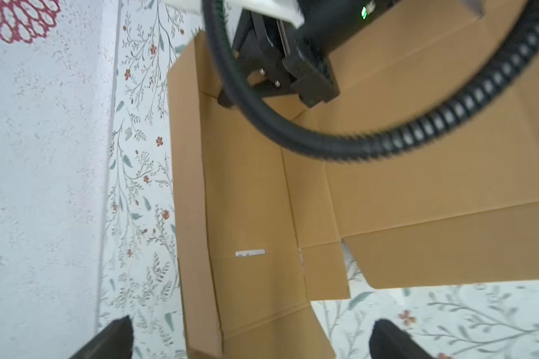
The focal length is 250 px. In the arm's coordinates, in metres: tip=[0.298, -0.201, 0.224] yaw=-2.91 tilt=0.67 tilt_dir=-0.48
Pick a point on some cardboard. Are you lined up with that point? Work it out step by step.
Cardboard: at (443, 214)
Spot straight below the gripper: (350, 233)
Error right in the image ≈ 0.072 m
Error up in the image ≈ 0.024 m
Image right, in the arm's axes = (cos(yaw), sin(yaw)) = (cos(-2.91), sin(-2.91)) = (-0.973, -0.230)
Image up, in the arm's axes = (-sin(yaw), cos(yaw)) = (0.230, -0.973)
Move = error right × image right + error up × image up = 0.072 × (-0.973, -0.230) + 0.024 × (0.230, -0.973) = (-0.065, -0.040) m
Target = tip + move = (0.298, -0.201) + (-0.065, -0.040) = (0.233, -0.241) m
Length of the move = √((-0.065)² + (-0.040)²) = 0.076 m
Lined up (within 0.02 m)? 0.076 ≥ 0.02, so no
